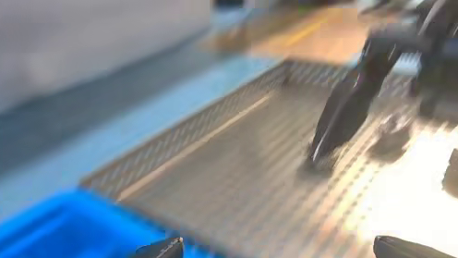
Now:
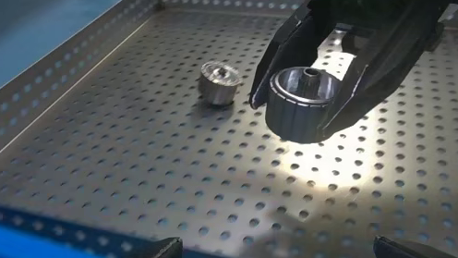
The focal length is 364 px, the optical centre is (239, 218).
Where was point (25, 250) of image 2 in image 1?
hidden
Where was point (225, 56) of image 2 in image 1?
hidden
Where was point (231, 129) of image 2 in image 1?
[325, 192]
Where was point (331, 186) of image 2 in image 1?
hidden
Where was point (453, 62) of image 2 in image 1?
out of view
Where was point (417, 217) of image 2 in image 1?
out of view
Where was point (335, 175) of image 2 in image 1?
hidden
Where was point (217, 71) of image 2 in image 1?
hidden
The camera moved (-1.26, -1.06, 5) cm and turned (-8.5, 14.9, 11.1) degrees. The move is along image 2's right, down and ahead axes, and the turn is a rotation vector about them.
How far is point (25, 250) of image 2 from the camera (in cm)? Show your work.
Match in image 1: hidden, so can't triangulate
Estimated depth ≈ 16.1 cm
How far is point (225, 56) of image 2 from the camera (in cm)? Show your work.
Match in image 1: hidden, so can't triangulate
Estimated depth ≈ 39.3 cm
